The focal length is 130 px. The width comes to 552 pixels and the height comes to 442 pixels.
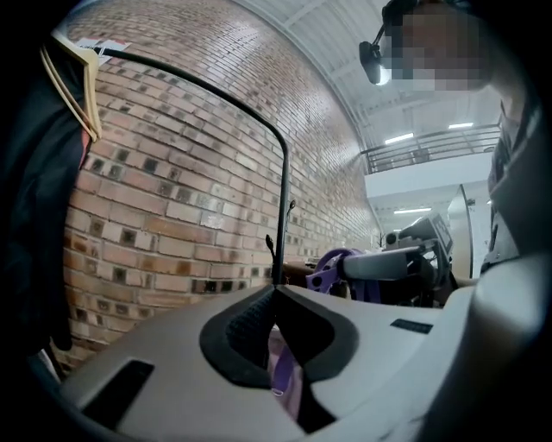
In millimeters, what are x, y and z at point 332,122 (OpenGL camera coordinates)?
(875, 1563, -1687)

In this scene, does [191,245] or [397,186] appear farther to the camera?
[397,186]

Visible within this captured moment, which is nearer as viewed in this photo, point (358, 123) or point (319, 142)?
point (319, 142)

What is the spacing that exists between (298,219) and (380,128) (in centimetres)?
572.1

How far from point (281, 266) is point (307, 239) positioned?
557mm

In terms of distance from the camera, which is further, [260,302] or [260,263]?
[260,263]

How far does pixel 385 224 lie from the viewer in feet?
14.11

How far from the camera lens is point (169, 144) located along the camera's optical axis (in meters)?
0.36

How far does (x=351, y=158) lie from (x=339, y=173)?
110.8cm

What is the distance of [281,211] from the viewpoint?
0.40m

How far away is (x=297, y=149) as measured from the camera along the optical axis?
2.950ft

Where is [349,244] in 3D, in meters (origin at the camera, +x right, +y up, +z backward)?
(0.956, -0.317, -1.577)

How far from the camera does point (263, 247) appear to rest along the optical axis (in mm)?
617

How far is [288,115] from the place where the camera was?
0.87 metres

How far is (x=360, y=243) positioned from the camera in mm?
2058

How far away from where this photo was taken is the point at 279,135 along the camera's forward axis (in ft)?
1.43

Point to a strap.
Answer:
(285,380)

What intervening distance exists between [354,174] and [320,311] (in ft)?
8.65
